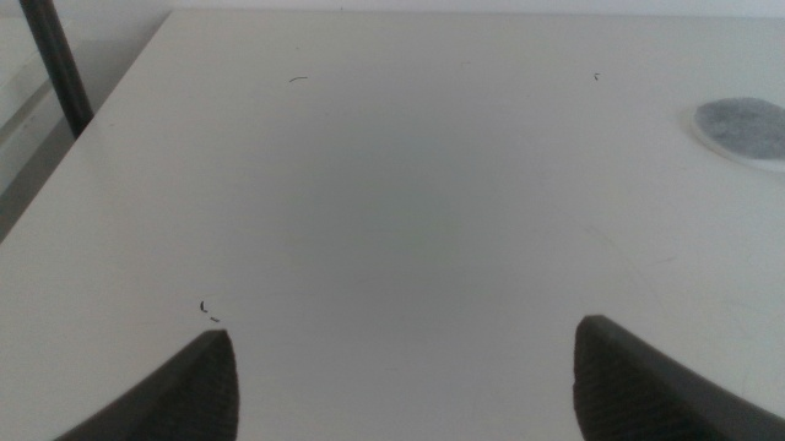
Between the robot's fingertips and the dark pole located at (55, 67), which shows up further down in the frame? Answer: The robot's fingertips
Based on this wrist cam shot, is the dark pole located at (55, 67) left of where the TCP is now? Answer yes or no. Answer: Yes
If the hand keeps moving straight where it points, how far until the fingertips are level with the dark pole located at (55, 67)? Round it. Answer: Approximately 29 centimeters
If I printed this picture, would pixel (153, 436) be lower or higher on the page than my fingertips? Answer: Lower
